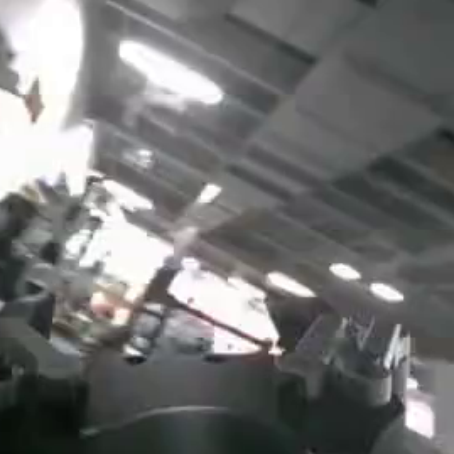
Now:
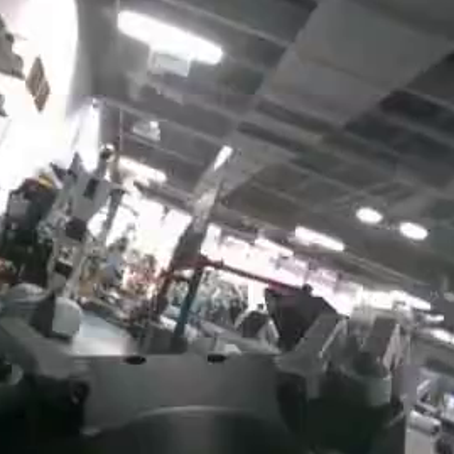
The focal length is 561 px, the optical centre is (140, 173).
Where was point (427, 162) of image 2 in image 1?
[407, 228]
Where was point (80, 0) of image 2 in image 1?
[87, 24]
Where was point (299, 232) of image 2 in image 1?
[275, 277]
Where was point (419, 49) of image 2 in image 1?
[410, 120]
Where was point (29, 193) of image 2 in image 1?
[11, 206]
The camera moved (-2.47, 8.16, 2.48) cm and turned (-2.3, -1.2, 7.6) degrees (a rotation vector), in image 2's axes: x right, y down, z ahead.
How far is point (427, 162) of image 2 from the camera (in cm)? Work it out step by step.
Match in image 1: (407, 228)
Lens distortion: small
With the camera's turn undone = (407, 228) rotated by (2.3, 1.2, -7.6) degrees = (425, 169)
Parallax in y = 169 - 162 = 7 px, too small to triangulate
Depth by eye ≈ 703.3 cm
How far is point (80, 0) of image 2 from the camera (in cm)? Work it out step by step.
Match in image 1: (87, 24)
Lens distortion: small
With the camera's turn undone = (87, 24) rotated by (2.3, 1.2, -7.6) degrees = (77, 8)
Parallax in y = 8 - 0 = 8 px, too small to triangulate
Depth by eye ≈ 640.6 cm
